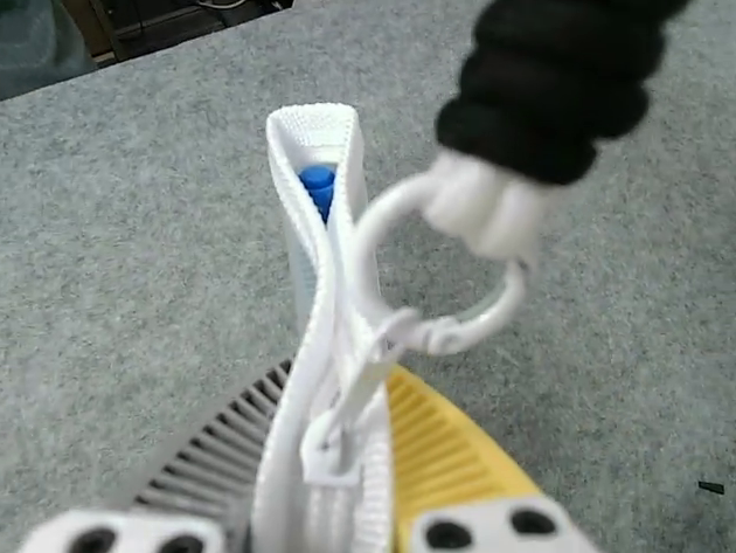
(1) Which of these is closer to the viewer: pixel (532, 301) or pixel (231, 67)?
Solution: Looks like pixel (532, 301).
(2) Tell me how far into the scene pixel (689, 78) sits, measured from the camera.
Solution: About 18.4 inches.
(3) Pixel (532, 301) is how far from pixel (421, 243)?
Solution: ~3.3 inches
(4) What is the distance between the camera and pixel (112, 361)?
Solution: It's roughly 12.6 inches from the lens.
